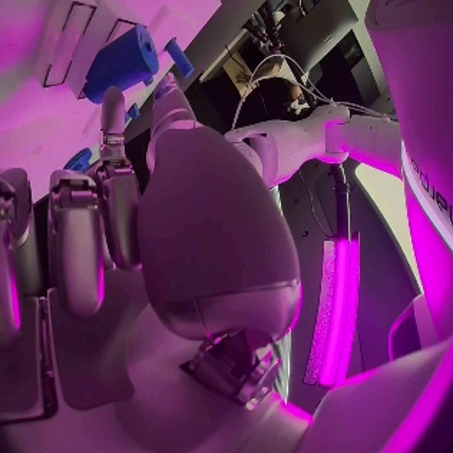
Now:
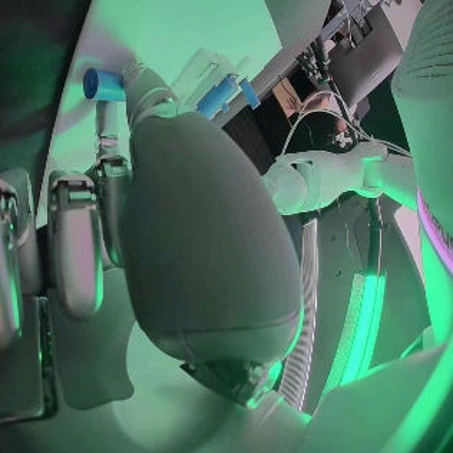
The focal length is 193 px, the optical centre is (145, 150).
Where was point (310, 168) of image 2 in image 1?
[264, 141]
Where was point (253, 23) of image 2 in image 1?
out of view
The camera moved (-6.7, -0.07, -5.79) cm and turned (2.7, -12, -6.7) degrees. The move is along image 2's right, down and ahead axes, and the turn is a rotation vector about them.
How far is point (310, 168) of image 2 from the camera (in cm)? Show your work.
Same point in image 1: (264, 141)
Lens distortion: too large to triangulate
Depth by eye ≈ 34.0 cm
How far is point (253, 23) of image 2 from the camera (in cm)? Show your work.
Same point in image 1: out of view, so can't triangulate
Depth by eye ≈ 16.1 cm
